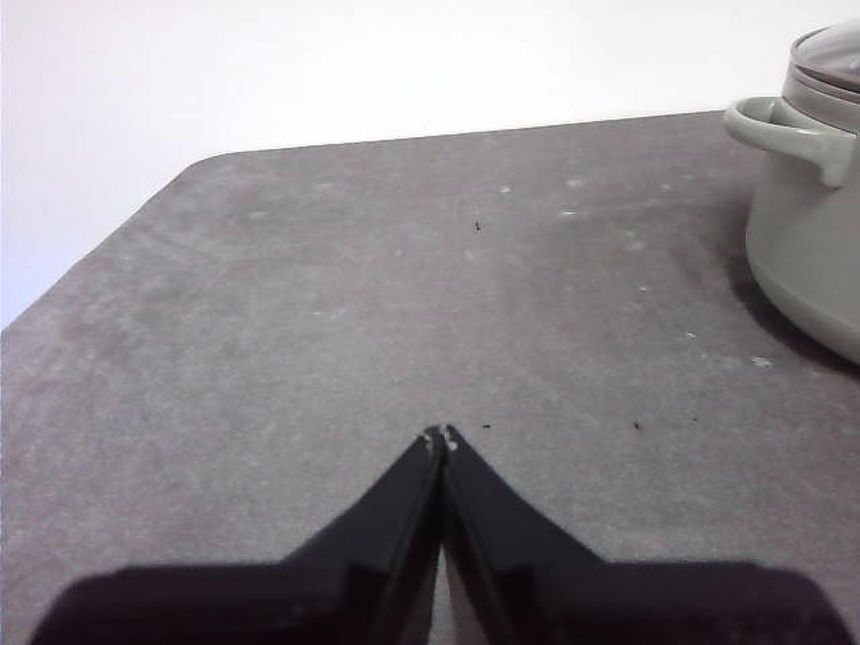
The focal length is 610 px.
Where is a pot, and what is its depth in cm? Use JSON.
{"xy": [804, 214], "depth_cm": 30.6}
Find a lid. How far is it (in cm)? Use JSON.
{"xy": [825, 54], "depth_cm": 33.9}
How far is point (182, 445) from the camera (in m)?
0.322
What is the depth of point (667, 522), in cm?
25.2
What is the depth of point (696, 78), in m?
0.730
